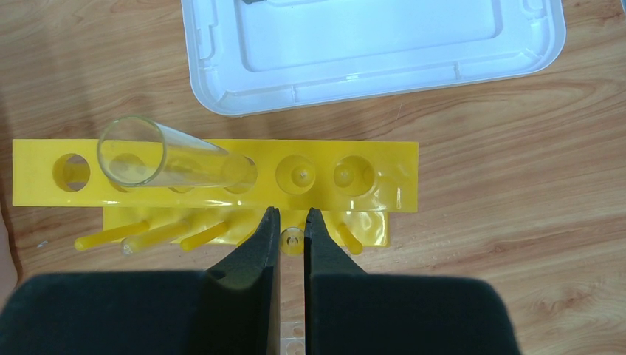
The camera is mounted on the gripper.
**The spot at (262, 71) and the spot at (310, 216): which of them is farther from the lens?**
The spot at (262, 71), by depth.

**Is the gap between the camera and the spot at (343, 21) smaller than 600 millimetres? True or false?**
true

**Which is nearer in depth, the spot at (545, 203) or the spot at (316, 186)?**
The spot at (316, 186) sits closer.

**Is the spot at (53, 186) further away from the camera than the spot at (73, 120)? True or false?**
false

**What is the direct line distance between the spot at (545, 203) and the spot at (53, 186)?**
About 347 millimetres apart.

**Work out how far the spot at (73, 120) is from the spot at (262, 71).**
Somewhere around 169 millimetres.

